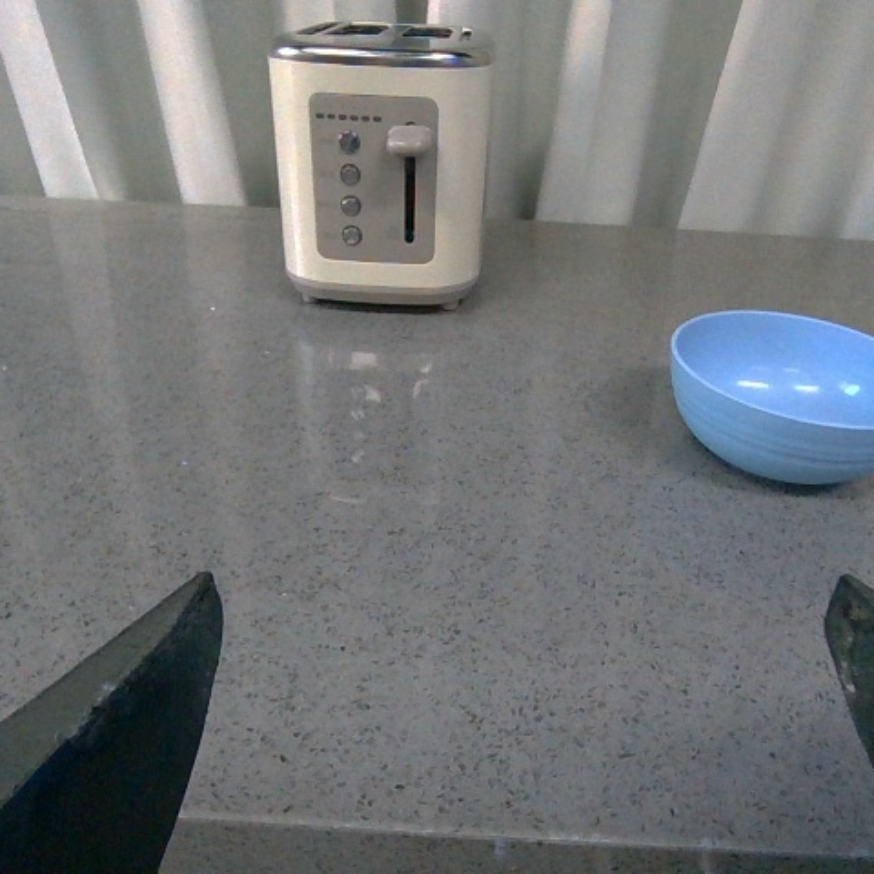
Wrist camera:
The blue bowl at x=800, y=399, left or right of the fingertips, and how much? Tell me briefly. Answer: 20 cm right.
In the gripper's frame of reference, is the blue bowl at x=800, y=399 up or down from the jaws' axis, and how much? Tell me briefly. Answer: The gripper should go 12 cm down.
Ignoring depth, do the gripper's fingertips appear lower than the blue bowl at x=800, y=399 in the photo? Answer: Yes.
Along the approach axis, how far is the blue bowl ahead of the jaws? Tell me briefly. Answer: Something like 31 cm.
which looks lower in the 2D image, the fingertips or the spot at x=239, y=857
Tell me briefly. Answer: In the 2D image, the spot at x=239, y=857 appears lower than the fingertips.
